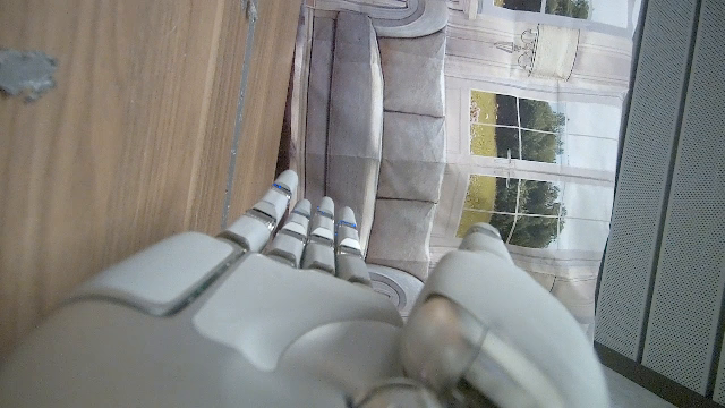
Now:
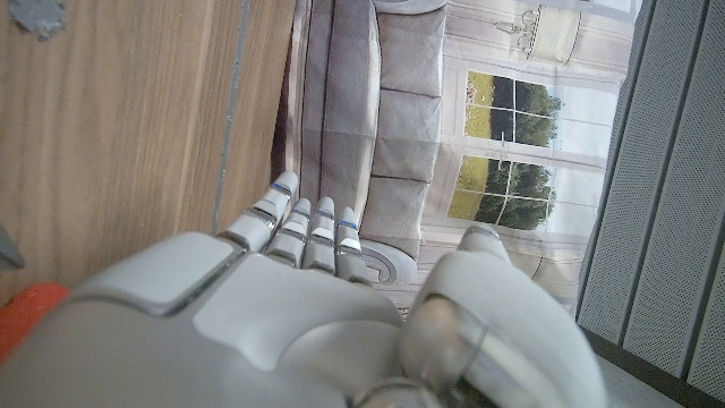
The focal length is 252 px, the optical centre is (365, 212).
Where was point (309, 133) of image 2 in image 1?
[313, 157]
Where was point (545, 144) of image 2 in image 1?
[552, 160]
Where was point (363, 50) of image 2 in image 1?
[365, 73]
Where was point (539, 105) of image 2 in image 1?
[544, 121]
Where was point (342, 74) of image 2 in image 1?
[345, 98]
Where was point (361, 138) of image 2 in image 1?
[366, 161]
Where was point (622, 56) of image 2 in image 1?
[623, 70]
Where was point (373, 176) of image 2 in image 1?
[378, 198]
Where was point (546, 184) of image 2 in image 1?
[556, 200]
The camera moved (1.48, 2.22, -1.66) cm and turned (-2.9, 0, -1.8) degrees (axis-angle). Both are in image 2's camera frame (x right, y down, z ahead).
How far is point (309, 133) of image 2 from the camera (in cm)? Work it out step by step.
Match in image 1: (313, 157)
Lens distortion: small
Corrected for the turn = (313, 157) rotated by (2.9, 0, 1.8) degrees = (314, 142)
Disparity in y = 142 - 133 = 9 px, too small to triangulate
Depth by eye ~ 57.7 cm
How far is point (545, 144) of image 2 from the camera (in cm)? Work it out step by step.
Match in image 1: (552, 160)
Lens distortion: small
Corrected for the turn = (552, 160) rotated by (2.9, 0, 1.8) degrees = (556, 153)
Disparity in x = 556 - 545 = 11 px
Pixels from centre = 556 - 365 = 191 px
Depth = (focal length * move right - pixels from centre * move ahead) / disparity = (252 * 1.48 - 191 * (-1.66)) / 11 = (372.96 - (-317.06)) / 11 = 690.02 / 11 = 62.7 cm
